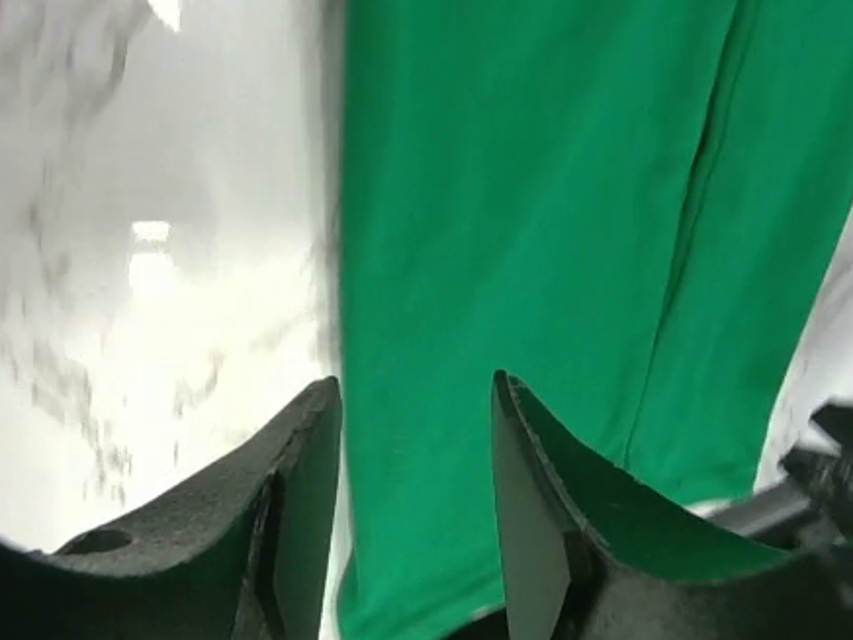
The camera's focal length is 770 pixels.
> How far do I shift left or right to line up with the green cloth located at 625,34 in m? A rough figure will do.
right: 0.05
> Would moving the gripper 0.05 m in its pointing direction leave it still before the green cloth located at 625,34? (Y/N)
Y
